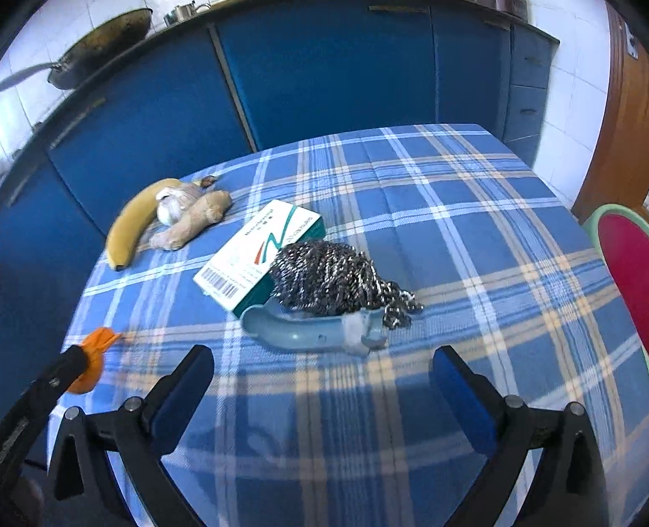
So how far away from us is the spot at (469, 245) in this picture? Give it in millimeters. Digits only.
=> 160
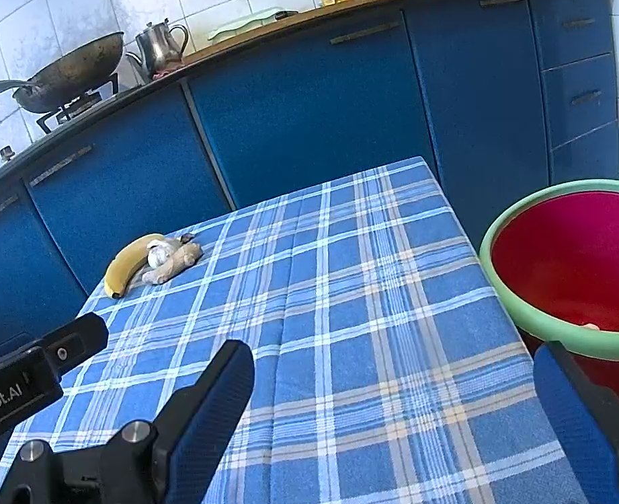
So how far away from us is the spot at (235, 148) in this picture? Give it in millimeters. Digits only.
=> 780
